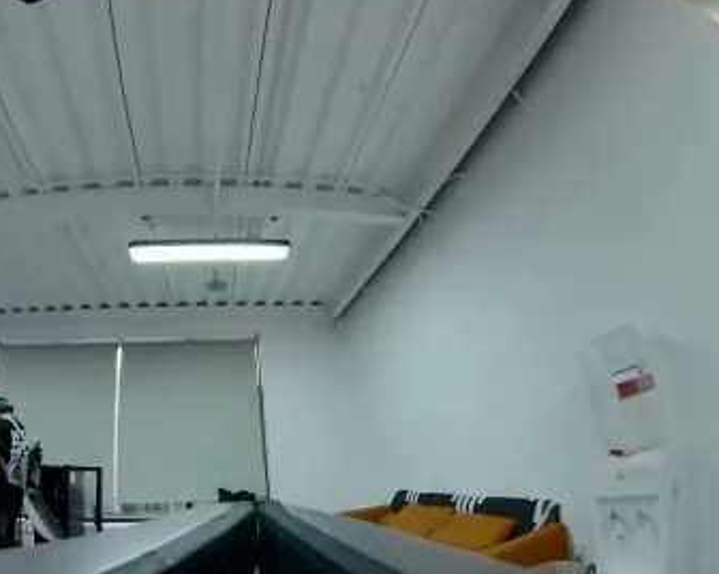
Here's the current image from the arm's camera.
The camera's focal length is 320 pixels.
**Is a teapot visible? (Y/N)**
N

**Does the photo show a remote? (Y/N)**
N

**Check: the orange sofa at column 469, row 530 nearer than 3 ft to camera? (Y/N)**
N

